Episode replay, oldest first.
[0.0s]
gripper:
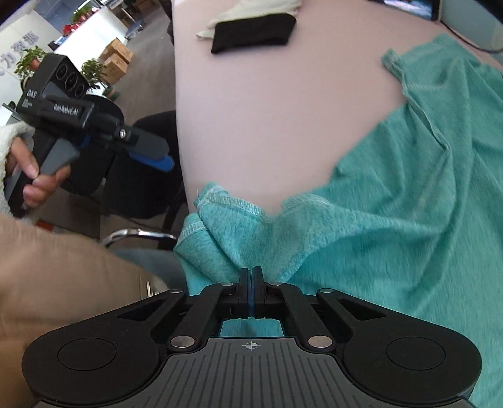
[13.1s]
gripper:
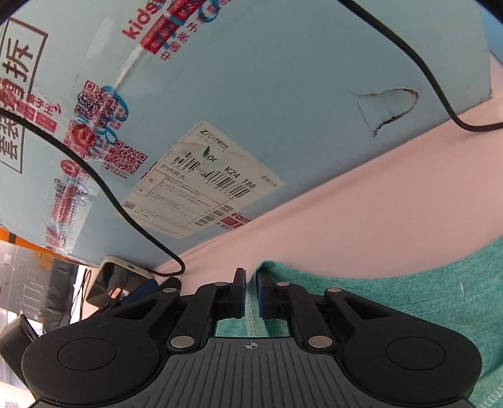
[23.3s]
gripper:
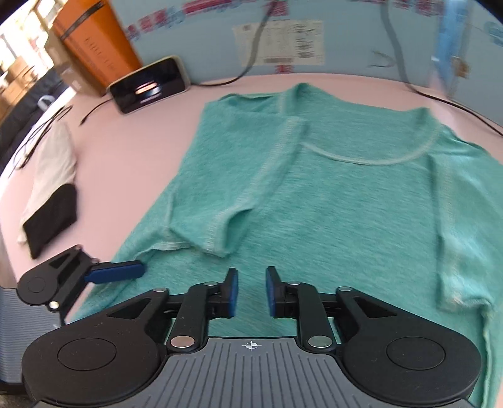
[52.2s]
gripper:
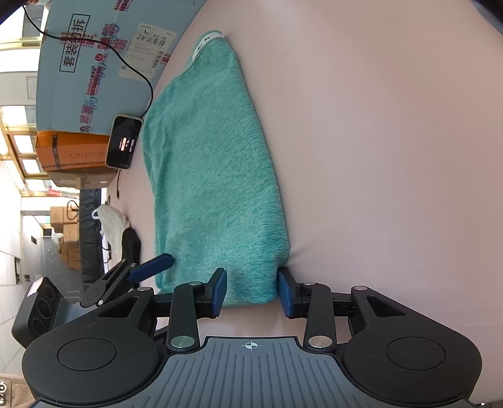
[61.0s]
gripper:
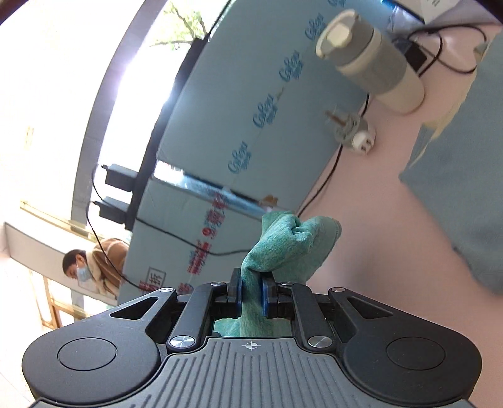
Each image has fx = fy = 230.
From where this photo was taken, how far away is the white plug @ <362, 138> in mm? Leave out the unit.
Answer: 291
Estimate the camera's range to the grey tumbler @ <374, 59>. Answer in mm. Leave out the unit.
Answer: 191
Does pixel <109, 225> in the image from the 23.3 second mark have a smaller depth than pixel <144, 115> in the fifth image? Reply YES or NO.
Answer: YES
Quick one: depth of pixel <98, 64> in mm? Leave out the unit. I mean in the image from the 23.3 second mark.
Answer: 362
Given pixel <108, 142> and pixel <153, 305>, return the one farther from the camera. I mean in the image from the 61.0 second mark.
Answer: pixel <108, 142>
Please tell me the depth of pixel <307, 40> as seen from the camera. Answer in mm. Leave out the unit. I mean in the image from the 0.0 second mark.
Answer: 257
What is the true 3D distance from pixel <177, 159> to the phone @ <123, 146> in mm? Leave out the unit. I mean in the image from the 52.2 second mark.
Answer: 329
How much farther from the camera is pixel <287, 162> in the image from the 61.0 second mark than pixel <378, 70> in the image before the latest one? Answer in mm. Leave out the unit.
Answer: 286
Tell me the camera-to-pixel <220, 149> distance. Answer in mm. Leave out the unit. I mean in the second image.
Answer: 127
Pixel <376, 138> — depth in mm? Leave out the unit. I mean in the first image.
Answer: 184
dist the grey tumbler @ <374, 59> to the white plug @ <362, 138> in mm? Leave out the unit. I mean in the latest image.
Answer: 120
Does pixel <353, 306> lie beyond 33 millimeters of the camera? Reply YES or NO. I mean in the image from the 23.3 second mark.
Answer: YES
